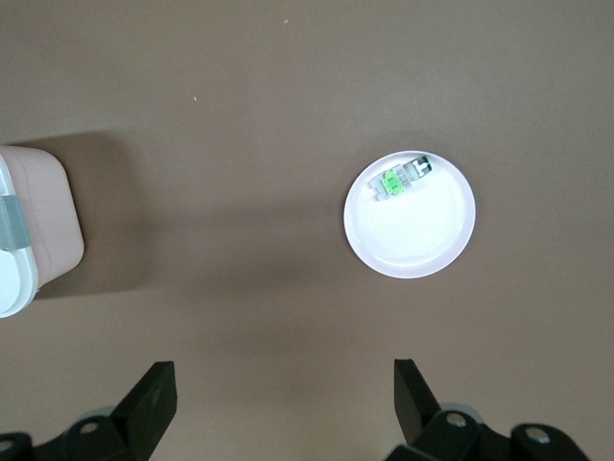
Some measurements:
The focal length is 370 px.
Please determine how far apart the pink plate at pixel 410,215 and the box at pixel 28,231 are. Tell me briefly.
Close to 0.510 m.
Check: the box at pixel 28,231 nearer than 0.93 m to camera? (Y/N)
Y.
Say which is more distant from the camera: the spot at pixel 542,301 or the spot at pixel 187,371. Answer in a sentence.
It's the spot at pixel 187,371.
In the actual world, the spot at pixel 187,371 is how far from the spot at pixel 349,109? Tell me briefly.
Around 0.506 m.
